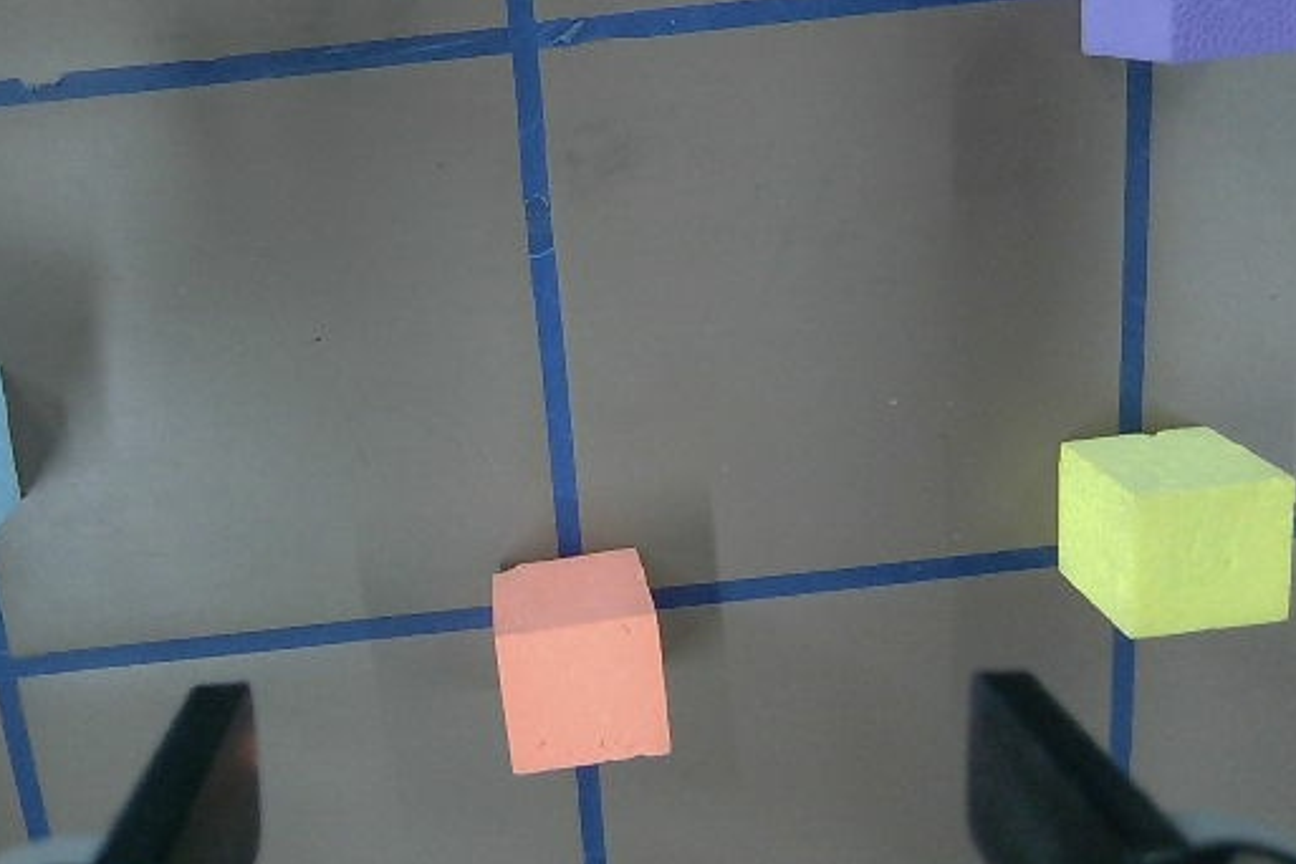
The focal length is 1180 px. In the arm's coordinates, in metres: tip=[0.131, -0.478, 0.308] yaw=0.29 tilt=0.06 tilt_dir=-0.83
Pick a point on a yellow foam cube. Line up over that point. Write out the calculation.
Yellow foam cube: pixel (1173, 519)
Where the gripper would land: (529, 298)
Error right in the image ≈ 0.234 m
Error up in the image ≈ -0.078 m
Image right, in the arm's axes = (cos(yaw), sin(yaw)) = (cos(0.29), sin(0.29)) = (0.958, 0.286)
Image up, in the arm's axes = (-sin(yaw), cos(yaw)) = (-0.286, 0.958)
Move = error right × image right + error up × image up = 0.234 × (0.958, 0.286) + (-0.078) × (-0.286, 0.958) = (0.246, -0.008) m
Goal = tip + move = (0.131, -0.478) + (0.246, -0.008) = (0.377, -0.486) m
Length of the move = √(0.246² + (-0.008)²) = 0.246 m
Lined up before the move (within 0.02 m)? 0.246 ≥ 0.02, so no
